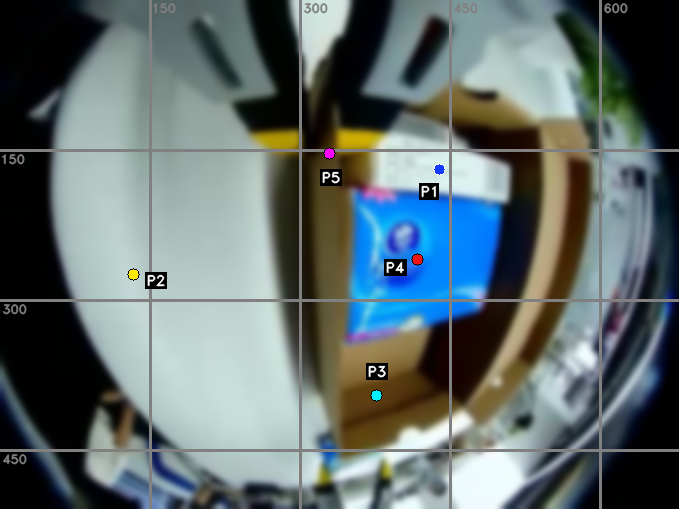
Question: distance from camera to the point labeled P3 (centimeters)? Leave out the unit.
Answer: 22.3

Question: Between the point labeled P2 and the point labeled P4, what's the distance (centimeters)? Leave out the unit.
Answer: 23.4

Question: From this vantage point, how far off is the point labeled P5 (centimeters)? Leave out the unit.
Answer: 8.6

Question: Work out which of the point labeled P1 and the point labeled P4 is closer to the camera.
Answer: point labeled P1

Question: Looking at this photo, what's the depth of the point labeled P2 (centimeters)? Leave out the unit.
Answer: 14.9

